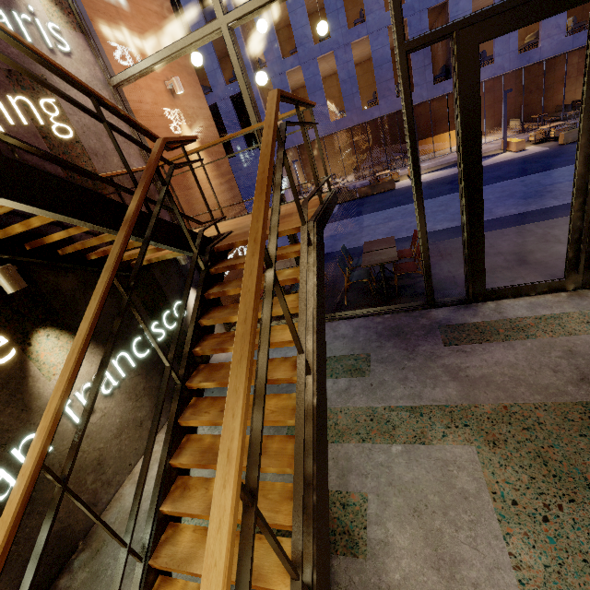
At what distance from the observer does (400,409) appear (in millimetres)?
3418

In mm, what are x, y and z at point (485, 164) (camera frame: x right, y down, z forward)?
(9544, -6540, 14789)

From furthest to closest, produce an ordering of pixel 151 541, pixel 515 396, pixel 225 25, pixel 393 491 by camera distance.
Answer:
pixel 225 25 > pixel 515 396 > pixel 393 491 > pixel 151 541

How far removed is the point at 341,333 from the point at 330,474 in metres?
2.43

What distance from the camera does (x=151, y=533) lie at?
2.09m

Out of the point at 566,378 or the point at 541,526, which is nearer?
the point at 541,526

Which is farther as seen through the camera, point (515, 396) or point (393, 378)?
point (393, 378)

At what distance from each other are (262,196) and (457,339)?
3.60 metres

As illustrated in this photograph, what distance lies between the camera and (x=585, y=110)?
3.36 m

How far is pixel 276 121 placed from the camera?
220 centimetres

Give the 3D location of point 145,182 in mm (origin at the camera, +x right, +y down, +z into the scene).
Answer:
(-1274, -953, 2510)

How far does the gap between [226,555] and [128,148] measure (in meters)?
5.28

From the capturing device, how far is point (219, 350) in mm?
2635

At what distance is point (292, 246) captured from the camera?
297 cm

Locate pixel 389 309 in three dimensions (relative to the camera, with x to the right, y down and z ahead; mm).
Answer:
(1667, 252, 5203)

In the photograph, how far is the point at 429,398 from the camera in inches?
135

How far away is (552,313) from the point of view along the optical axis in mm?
4023

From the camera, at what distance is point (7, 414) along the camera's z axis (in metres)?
2.75

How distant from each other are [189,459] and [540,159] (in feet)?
54.8

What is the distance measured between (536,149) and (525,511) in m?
17.8

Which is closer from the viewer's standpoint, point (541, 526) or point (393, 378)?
point (541, 526)

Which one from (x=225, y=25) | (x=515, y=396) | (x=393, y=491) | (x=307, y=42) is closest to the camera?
(x=393, y=491)

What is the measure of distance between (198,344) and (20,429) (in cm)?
189
